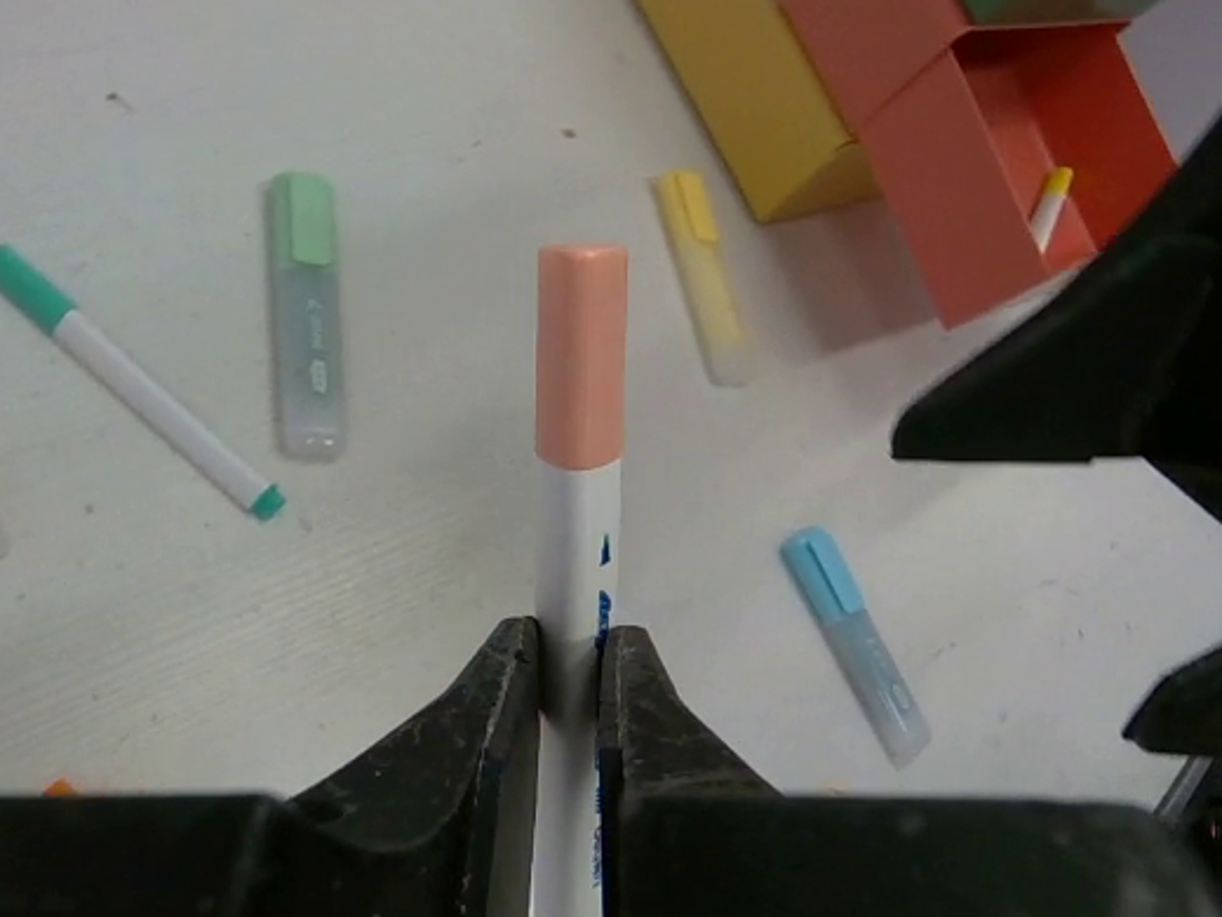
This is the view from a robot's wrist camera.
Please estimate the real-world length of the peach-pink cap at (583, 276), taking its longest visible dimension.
3 centimetres.
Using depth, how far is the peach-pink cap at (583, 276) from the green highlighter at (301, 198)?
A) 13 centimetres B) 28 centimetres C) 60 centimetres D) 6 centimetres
B)
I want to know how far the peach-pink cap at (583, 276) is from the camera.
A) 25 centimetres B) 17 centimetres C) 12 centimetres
C)
